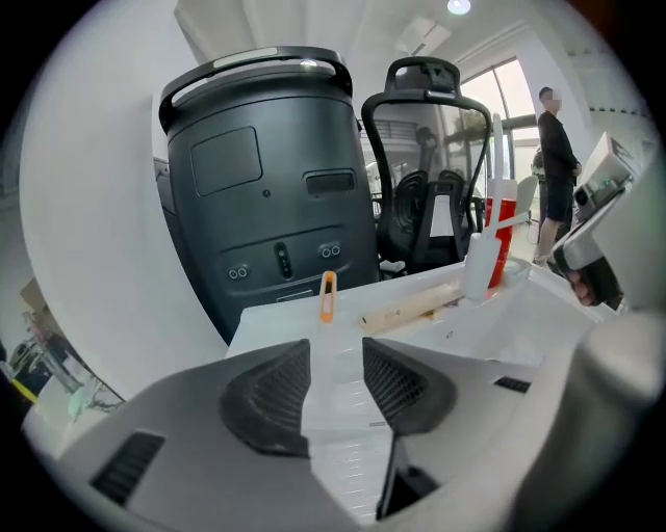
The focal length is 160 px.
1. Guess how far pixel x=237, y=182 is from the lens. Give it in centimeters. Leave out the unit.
27.4
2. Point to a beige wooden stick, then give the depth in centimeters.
x=411, y=308, 22.9 centimetres
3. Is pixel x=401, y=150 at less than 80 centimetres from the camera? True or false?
true
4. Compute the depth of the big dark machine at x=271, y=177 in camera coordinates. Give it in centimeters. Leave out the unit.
28.7
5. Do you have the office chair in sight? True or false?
true
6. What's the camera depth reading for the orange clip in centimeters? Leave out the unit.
27.3
